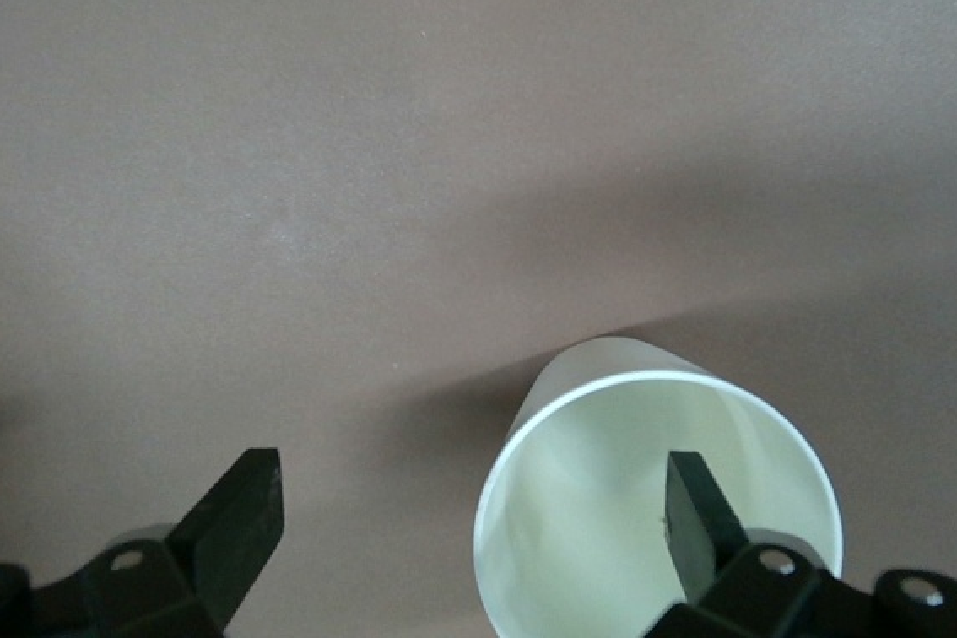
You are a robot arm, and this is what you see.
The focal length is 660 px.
Quick one: is the white cup leftward of the tool tip? Reply YES or NO.
NO
How far ahead of the fingertips is the white cup, measured along the gripper's pointing direction? Report lengths in mm. Number only.
18
